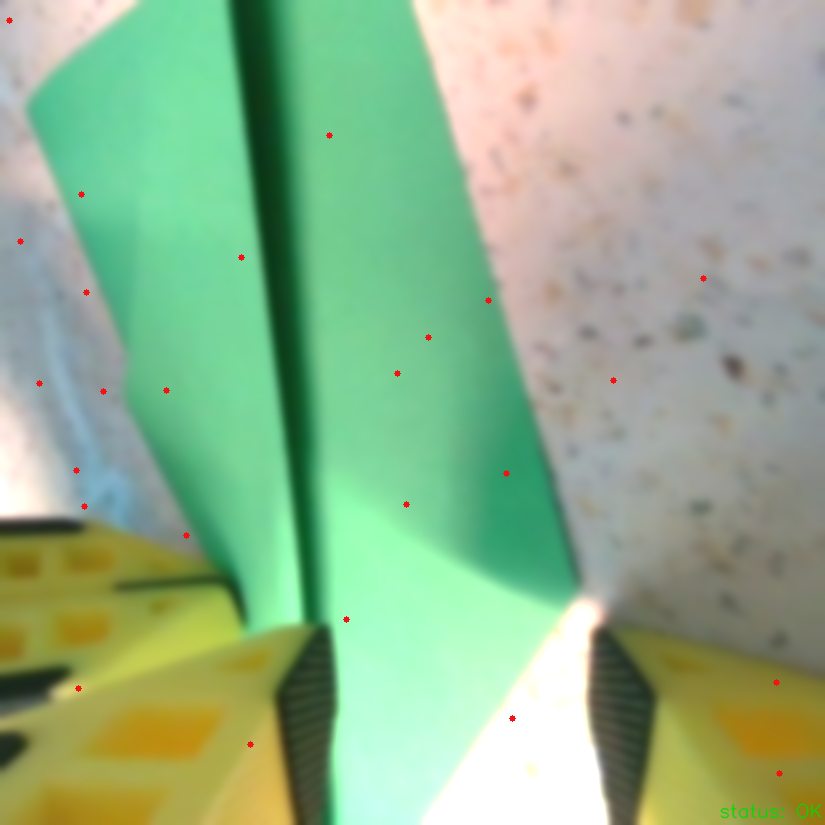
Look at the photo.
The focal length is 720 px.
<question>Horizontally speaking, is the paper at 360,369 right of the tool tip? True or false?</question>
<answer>false</answer>
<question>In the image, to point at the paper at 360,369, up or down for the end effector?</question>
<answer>up</answer>
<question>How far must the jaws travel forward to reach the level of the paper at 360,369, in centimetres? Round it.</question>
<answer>3</answer>
